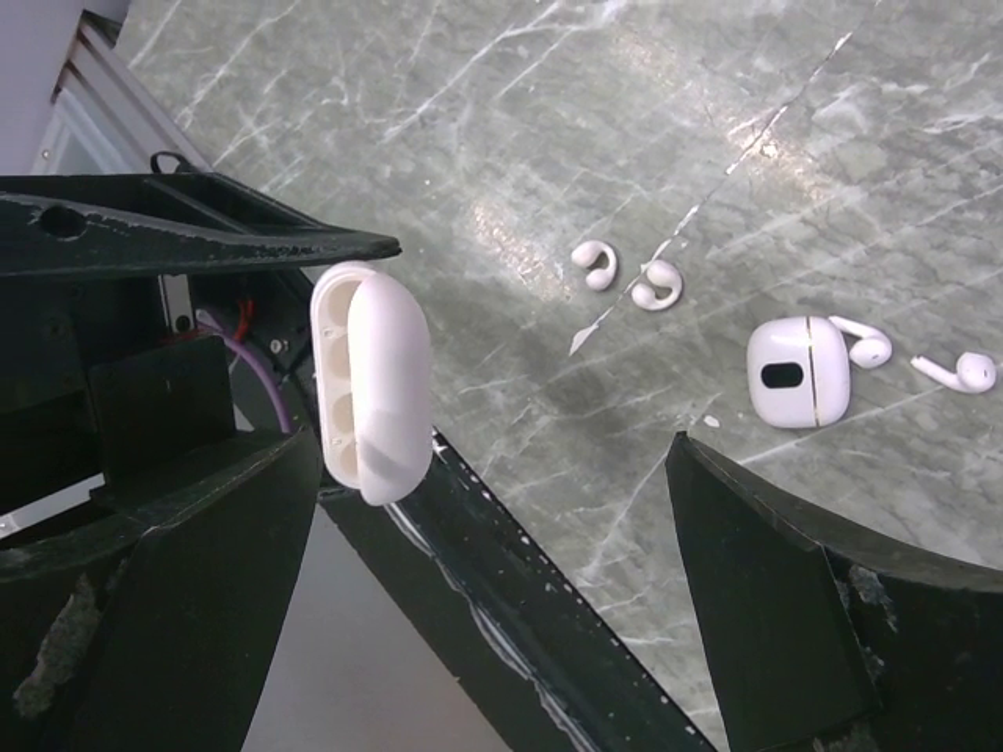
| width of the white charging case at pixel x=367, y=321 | 3.2 centimetres |
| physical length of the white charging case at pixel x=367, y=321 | 6.9 centimetres |
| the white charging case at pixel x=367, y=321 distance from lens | 16.2 centimetres |
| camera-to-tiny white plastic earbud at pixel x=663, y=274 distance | 32.9 centimetres |
